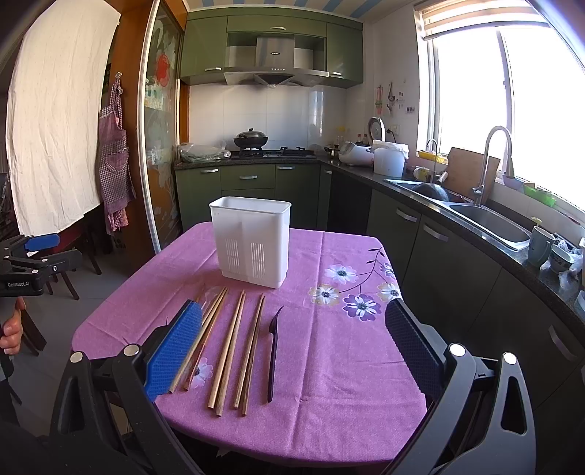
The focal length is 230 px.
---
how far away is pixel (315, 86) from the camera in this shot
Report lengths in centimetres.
202.7 cm
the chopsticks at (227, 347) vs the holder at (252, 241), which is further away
the holder
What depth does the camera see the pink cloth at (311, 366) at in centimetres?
27.6 cm
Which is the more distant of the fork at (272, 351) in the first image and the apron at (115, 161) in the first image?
the apron
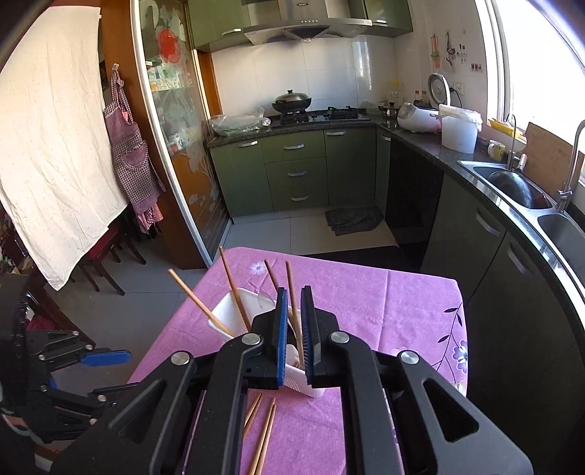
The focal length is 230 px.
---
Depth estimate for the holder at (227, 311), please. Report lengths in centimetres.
26.2 cm
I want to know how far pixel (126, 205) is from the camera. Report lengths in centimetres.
109.2 cm
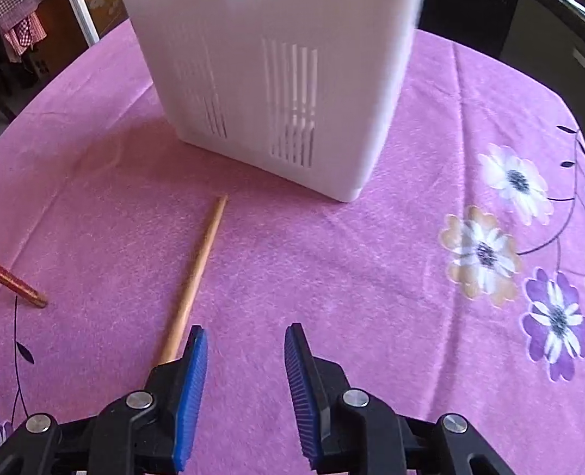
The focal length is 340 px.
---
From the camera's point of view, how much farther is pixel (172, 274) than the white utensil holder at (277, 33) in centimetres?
5.7 cm
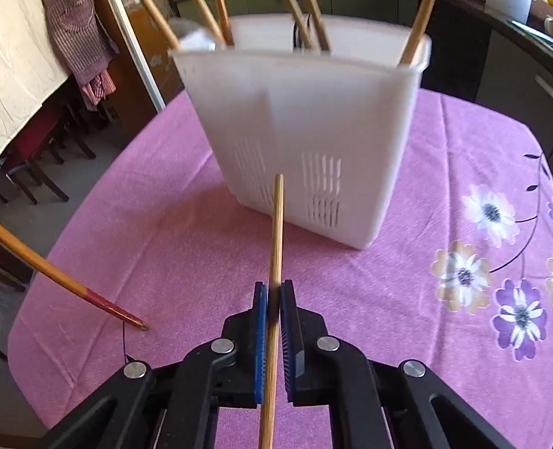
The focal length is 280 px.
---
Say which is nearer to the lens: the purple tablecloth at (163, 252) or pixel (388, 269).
pixel (388, 269)
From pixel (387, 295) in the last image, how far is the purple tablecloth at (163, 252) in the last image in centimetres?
19.8 cm
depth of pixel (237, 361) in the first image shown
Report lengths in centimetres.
27.7 cm
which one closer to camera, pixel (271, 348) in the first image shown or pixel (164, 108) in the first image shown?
pixel (271, 348) in the first image shown
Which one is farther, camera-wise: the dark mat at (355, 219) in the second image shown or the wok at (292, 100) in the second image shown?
the dark mat
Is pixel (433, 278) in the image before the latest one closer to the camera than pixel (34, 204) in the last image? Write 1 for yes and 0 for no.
1
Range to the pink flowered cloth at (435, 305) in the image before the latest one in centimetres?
16.7 cm
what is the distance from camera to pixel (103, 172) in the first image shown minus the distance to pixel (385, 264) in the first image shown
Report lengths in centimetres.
45.4 cm
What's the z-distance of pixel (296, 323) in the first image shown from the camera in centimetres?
35.2 cm
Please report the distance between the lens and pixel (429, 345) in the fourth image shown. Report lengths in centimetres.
16.8 cm
